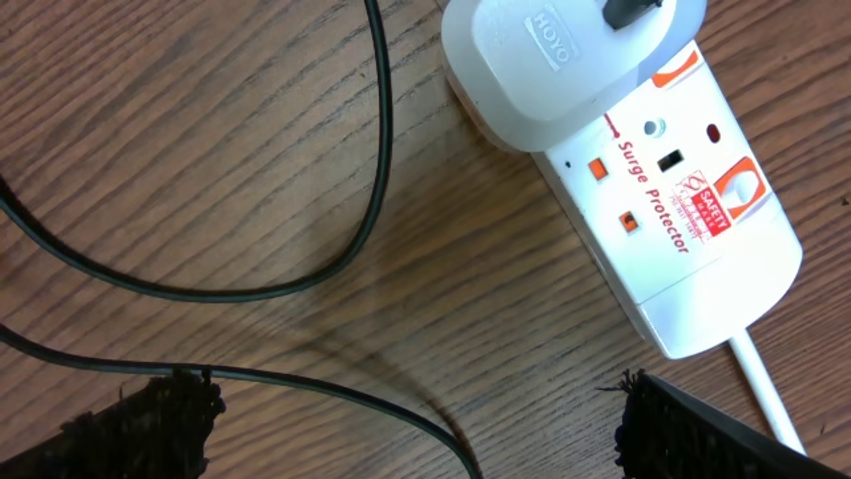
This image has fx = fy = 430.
- pointing at the white adapter @ (x=583, y=81): required horizontal and vertical move
[cm] Format: JSON Positive means right and down.
- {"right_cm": 4.2, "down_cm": -6.2}
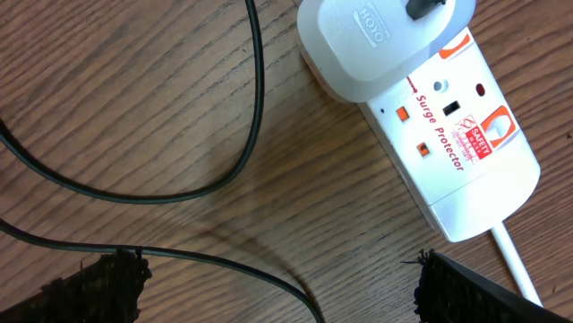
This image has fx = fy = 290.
- pointing at the white adapter @ (x=397, y=62): required horizontal and vertical move
[cm] Format: JSON Count right and down as positive.
- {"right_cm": 4.4, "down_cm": -5.9}
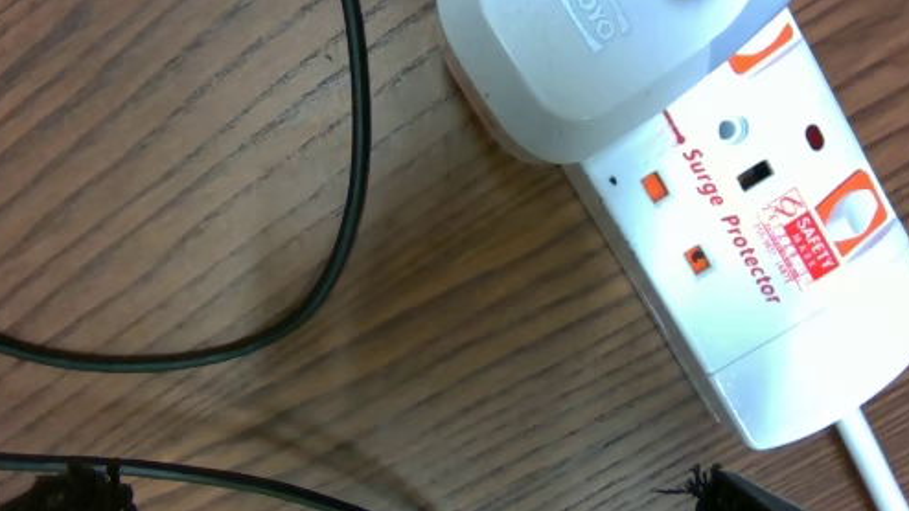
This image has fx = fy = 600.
- pointing at the white adapter @ (x=641, y=83): required horizontal and vertical move
[cm] Format: JSON Use signs: + is right and down.
- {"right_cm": 4.3, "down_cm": -5.9}
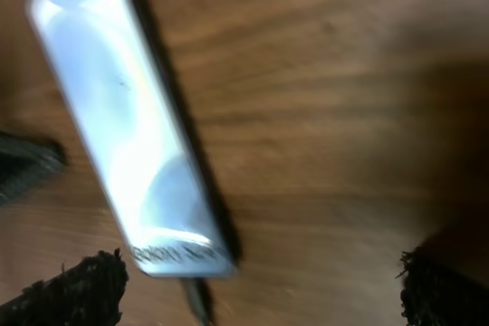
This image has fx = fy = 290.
- pointing at the phone @ (x=96, y=34): required horizontal and vertical move
[cm] Format: JSON Positive means right and down.
- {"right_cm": -7.7, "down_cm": -6.9}
